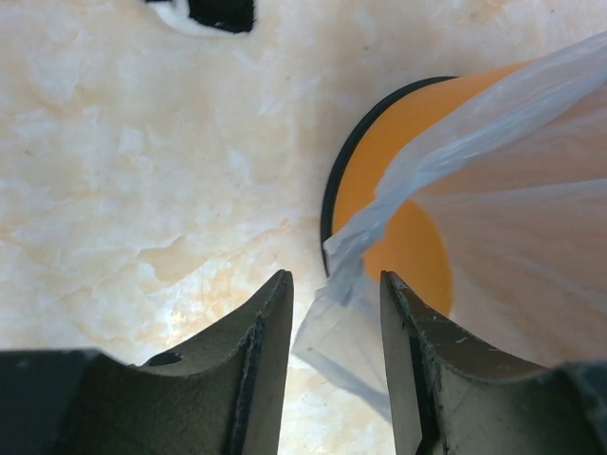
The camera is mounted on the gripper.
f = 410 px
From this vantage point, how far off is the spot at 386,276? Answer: 14.2 cm
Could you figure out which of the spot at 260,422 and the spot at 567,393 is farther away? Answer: the spot at 260,422
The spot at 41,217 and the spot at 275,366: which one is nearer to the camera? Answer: the spot at 275,366
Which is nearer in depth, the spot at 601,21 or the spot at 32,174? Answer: the spot at 32,174
